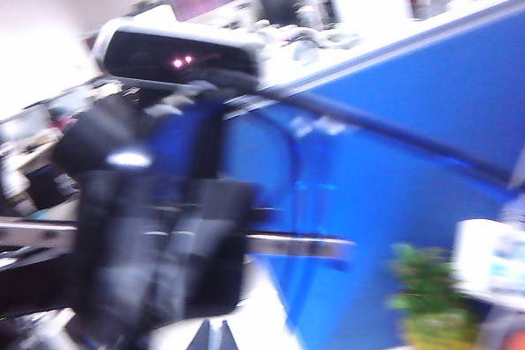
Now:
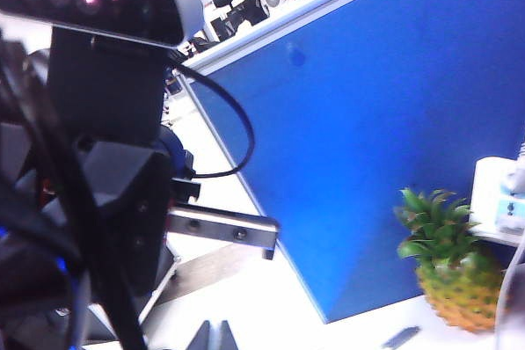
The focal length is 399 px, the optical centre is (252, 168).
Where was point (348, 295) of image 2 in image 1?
[336, 342]
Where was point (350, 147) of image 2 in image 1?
[352, 198]
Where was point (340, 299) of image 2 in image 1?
[328, 345]
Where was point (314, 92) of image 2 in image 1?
[324, 144]
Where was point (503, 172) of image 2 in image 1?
[495, 234]
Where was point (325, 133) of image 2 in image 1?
[331, 183]
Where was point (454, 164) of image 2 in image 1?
[447, 223]
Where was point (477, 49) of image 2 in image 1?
[475, 120]
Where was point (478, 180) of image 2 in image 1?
[469, 240]
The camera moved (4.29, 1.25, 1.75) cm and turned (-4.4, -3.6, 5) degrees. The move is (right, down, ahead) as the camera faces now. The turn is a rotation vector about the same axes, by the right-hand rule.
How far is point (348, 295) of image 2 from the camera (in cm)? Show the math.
Same point in image 1: (336, 342)
Lens distortion: small
Corrected for the turn = (336, 342) rotated by (4.4, 3.6, -5) degrees = (373, 300)
Disparity in x = 373 − 348 = 25 px
Pixels from centre = 373 − 252 = 121 px
Depth = (focal length × move right − pixels from centre × move ahead) ÷ disparity = (399 × 4.29 − 121 × 1.75) ÷ 25 = (1711.71 − 211.75) ÷ 25 = 1499.96 ÷ 25 = 60.0 cm
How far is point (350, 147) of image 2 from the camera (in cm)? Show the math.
Same point in image 1: (352, 198)
Lens distortion: small
Corrected for the turn = (352, 198) rotated by (4.4, 3.6, -5) degrees = (380, 158)
Disparity in x = 380 − 350 = 30 px
Pixels from centre = 380 − 252 = 128 px
Depth = (focal length × move right − pixels from centre × move ahead) ÷ disparity = (399 × 4.29 − 128 × 1.75) ÷ 30 = (1711.71 − 224) ÷ 30 = 1487.71 ÷ 30 = 49.6 cm
